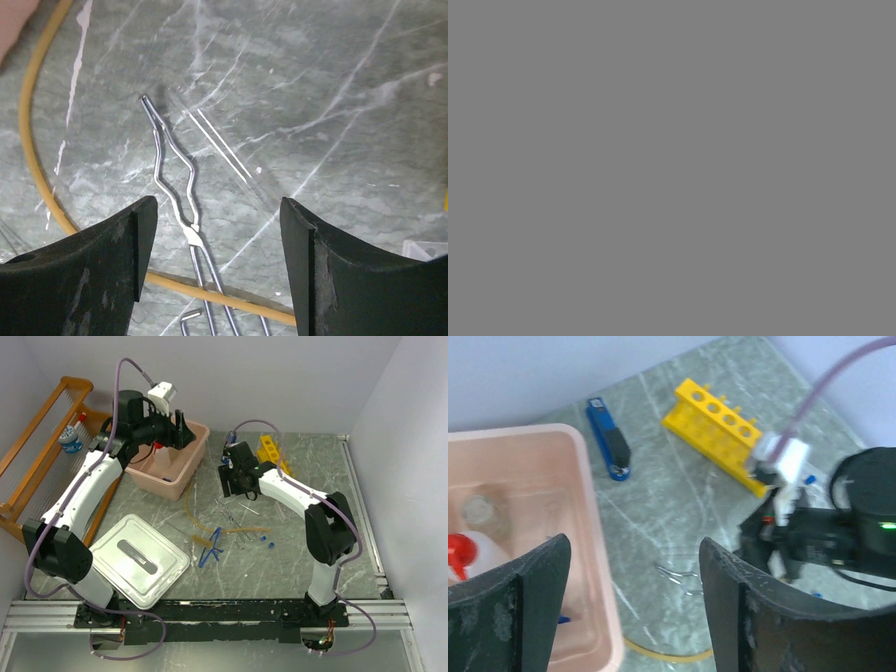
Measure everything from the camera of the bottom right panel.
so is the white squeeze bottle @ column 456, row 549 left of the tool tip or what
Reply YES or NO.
YES

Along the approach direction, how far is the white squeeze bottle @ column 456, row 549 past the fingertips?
Roughly 2.8 in.

